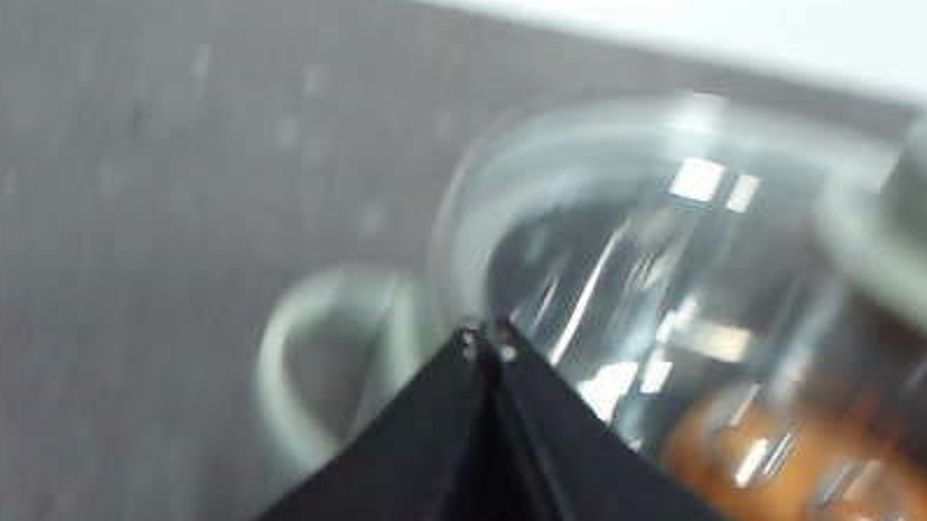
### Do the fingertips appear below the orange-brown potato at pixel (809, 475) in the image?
No.

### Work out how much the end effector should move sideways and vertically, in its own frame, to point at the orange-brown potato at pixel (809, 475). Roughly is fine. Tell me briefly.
You'd move 9 cm to the right and 11 cm down.

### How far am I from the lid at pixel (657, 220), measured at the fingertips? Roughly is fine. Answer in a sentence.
Measured at the fingertips, my distance to the lid at pixel (657, 220) is 22 cm.

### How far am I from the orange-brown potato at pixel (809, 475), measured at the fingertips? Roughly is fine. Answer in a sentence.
Measured at the fingertips, my distance to the orange-brown potato at pixel (809, 475) is 19 cm.

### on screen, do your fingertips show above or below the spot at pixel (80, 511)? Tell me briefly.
The fingertips appear above the spot at pixel (80, 511) in the picture.

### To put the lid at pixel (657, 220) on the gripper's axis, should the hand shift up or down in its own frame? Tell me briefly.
The gripper should go down.

